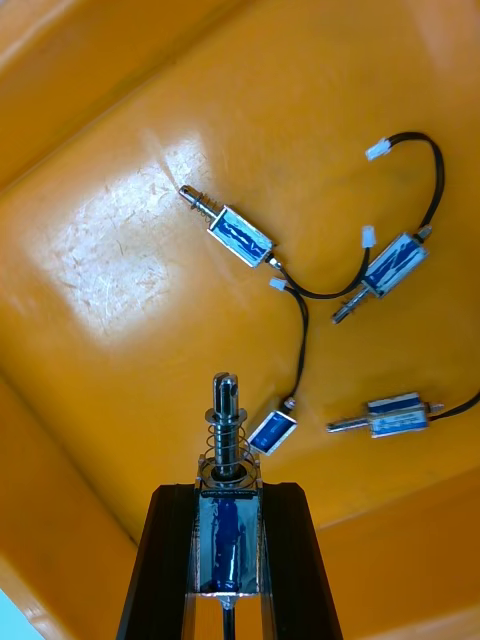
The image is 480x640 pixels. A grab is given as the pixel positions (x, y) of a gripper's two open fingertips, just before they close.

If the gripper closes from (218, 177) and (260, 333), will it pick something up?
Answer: No

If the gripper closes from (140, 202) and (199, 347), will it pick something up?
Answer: No

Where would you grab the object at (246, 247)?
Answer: [[330, 233], [367, 201]]

